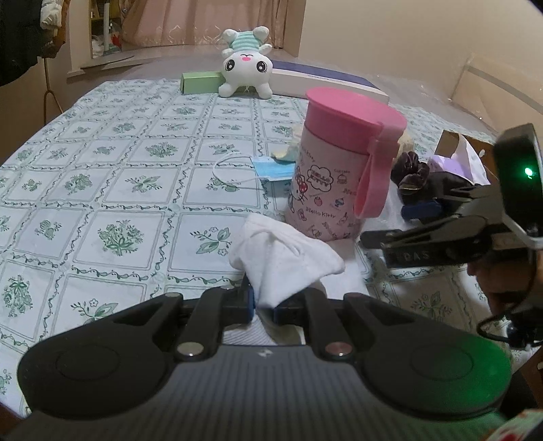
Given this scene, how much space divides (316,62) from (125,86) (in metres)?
1.020

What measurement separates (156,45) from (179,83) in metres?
1.618

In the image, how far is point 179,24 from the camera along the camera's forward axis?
5.057ft

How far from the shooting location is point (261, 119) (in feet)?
1.517

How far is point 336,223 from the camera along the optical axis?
22.2 cm

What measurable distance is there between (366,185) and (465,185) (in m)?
0.184

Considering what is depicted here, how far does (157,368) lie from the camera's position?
4.8 cm

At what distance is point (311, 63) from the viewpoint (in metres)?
1.132

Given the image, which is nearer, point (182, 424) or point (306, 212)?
point (182, 424)

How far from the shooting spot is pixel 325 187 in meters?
0.204

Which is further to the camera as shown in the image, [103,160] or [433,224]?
[103,160]

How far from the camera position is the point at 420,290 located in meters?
0.209

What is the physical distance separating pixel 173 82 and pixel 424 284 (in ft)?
2.434

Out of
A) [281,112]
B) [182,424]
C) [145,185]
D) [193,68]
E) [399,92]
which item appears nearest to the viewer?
[182,424]

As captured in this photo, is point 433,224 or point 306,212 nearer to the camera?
point 433,224

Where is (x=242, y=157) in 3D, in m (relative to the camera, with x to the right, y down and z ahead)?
(-0.032, -0.079, 0.345)

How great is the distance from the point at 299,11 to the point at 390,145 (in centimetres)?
153.6

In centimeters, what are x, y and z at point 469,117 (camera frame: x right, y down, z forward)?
(117.9, -56.4, 102.1)

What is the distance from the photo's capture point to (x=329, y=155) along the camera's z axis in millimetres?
188

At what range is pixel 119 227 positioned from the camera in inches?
8.88

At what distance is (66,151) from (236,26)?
76.42 inches

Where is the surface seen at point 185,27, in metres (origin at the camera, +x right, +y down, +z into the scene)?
(-0.647, -1.523, 1.569)

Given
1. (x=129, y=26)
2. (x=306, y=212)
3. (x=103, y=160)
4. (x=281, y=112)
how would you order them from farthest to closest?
(x=129, y=26) > (x=281, y=112) > (x=103, y=160) > (x=306, y=212)
